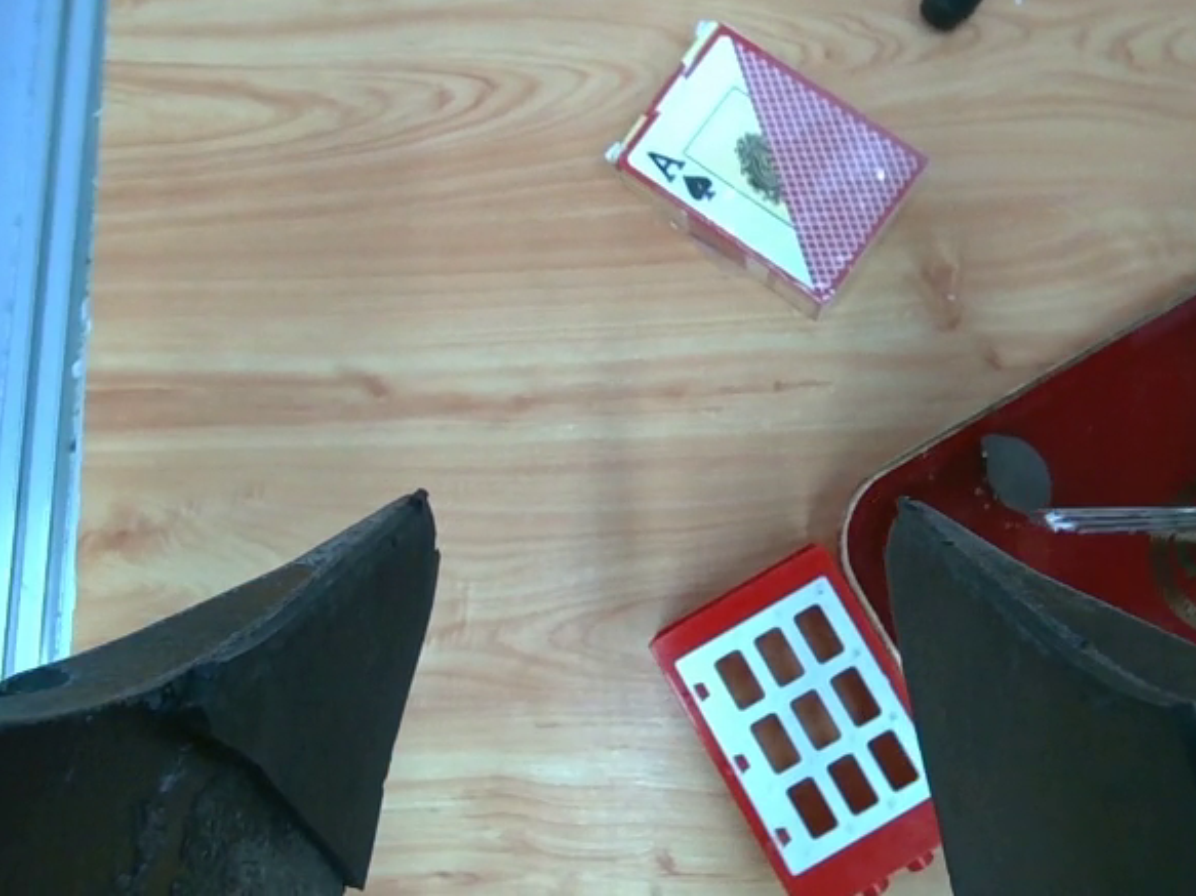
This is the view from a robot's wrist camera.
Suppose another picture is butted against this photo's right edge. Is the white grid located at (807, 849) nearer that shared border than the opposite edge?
yes

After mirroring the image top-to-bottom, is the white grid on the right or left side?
right

